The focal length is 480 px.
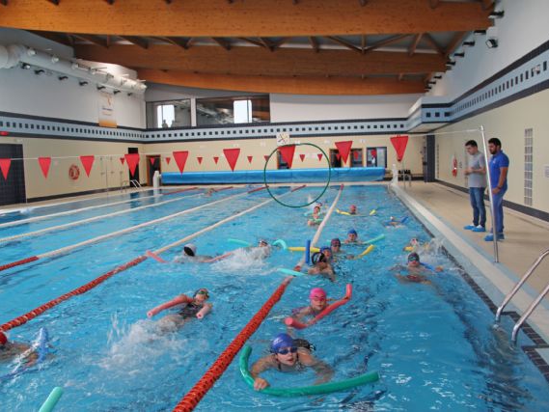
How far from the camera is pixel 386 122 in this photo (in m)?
22.1

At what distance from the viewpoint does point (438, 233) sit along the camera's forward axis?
7.41m

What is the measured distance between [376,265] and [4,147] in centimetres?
1302

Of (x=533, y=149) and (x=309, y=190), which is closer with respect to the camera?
(x=533, y=149)

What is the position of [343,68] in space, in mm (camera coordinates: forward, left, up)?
(17260, -2437, 4917)

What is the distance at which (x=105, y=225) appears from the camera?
33.6ft

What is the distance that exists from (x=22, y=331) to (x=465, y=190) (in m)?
12.3

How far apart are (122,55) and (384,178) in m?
11.9

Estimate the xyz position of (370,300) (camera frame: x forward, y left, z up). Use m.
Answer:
(4.84, -0.95, -0.94)

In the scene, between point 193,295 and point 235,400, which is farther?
point 193,295

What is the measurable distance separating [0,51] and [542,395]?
14.7 metres

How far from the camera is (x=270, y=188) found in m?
20.2

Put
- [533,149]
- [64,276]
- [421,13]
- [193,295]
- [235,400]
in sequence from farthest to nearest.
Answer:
[421,13] > [533,149] > [64,276] > [193,295] > [235,400]

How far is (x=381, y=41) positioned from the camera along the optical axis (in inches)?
623

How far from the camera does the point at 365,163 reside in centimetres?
2251

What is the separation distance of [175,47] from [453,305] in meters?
15.8

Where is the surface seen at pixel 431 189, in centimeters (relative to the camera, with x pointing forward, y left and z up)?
(1574, -508, 53)

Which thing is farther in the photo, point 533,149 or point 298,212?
point 298,212

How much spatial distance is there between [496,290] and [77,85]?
58.6ft

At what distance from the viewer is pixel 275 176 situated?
20446 millimetres

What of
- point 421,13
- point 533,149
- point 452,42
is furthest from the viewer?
point 452,42

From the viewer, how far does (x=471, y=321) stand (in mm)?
3991

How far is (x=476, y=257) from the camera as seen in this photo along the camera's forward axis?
17.8 ft
